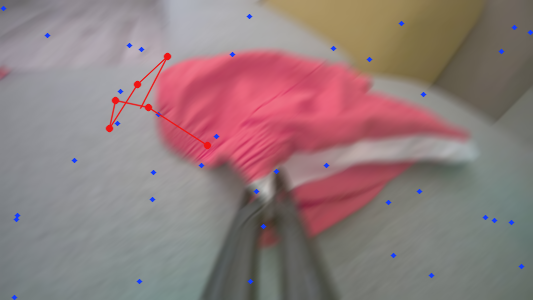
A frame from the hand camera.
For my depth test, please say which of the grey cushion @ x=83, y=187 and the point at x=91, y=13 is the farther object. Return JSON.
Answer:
{"value": "point at x=91, y=13"}
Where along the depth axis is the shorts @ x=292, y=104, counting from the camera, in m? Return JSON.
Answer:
{"value_m": 0.159}
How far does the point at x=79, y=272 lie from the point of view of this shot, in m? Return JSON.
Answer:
{"value_m": 0.100}
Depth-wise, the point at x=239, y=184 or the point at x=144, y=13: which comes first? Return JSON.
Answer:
{"value": "point at x=239, y=184"}
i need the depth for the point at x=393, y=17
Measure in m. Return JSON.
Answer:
{"value_m": 0.589}
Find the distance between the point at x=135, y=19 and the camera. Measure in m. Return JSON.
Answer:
{"value_m": 1.705}
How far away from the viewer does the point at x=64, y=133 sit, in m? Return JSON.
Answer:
{"value_m": 0.160}
